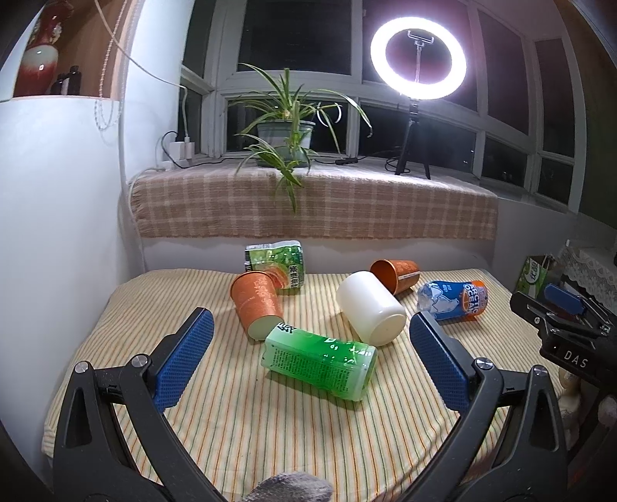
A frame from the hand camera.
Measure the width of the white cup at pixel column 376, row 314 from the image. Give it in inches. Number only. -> 2.6
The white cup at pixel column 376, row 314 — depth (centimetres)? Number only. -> 27.3
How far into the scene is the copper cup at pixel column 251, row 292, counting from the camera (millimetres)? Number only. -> 307
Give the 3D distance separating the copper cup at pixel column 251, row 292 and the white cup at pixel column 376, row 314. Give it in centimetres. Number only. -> 16.3
